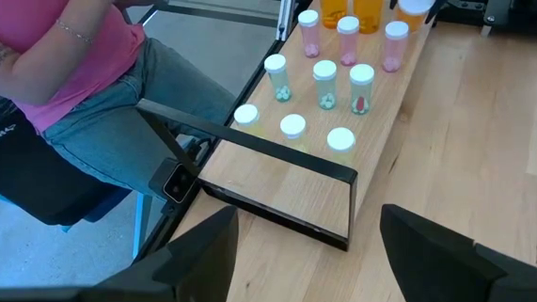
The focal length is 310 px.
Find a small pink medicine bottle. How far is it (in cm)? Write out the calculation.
Pixel: (397, 28)
Edge pixels: (393, 71), (397, 20)
Apparent span = sqrt((397 - 393)^2 + (71 - 20)^2) = 51 px
Physical span: about 6.5 cm
Depth = focal length * physical span / apparent span = 310 * 6.5 / 51 = 39.5 cm
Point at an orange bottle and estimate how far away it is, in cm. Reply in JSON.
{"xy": [328, 13], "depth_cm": 46.2}
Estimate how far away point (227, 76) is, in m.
1.75
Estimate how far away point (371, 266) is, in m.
0.34
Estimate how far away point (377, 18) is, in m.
0.44
